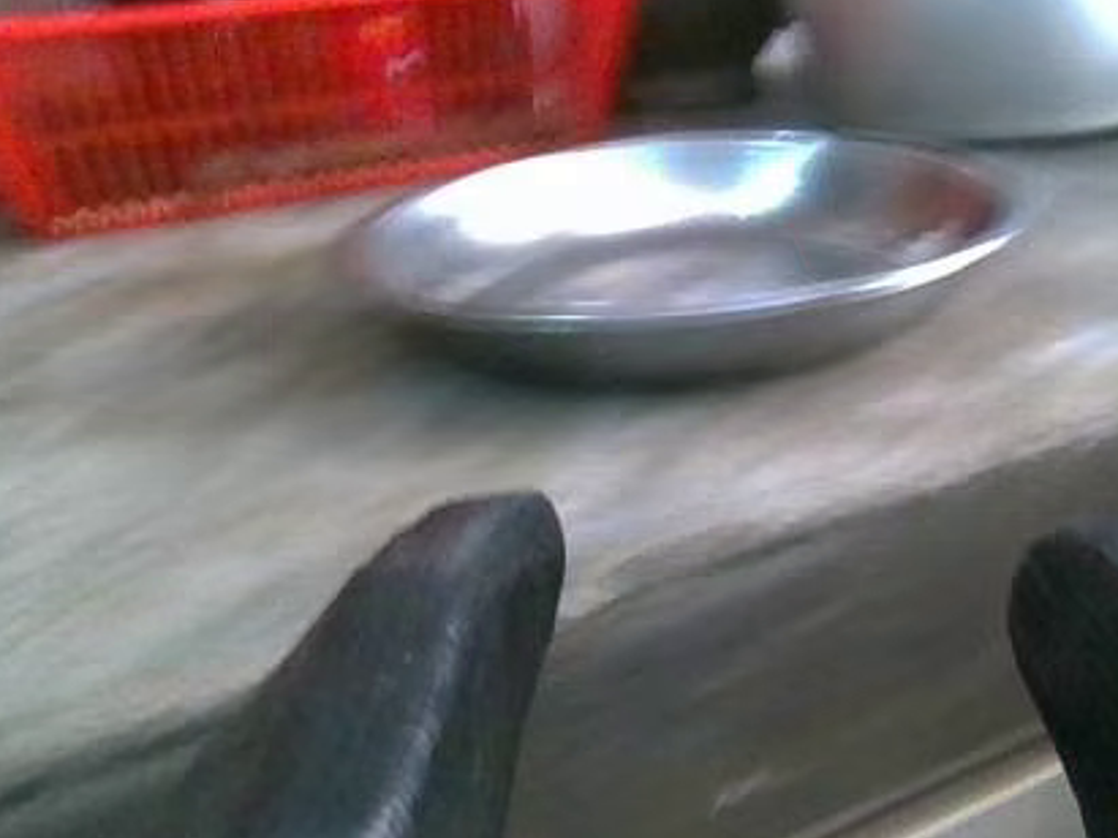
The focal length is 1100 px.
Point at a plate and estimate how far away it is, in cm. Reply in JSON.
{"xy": [678, 257], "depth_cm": 34.5}
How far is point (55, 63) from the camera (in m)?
0.407
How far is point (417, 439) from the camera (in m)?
0.249
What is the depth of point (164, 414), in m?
0.273
